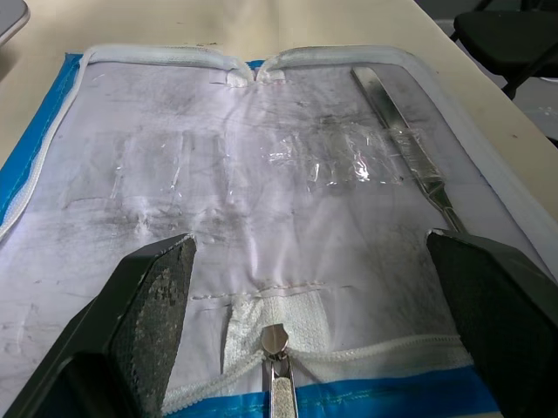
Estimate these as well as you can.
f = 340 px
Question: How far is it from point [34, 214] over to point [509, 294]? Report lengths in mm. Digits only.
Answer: 128

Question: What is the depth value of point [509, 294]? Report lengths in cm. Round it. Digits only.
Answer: 6

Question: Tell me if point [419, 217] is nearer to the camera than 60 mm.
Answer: no

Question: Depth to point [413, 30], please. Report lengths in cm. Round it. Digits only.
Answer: 21

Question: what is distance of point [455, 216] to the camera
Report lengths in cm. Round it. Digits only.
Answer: 11

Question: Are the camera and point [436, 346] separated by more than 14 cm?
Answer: no

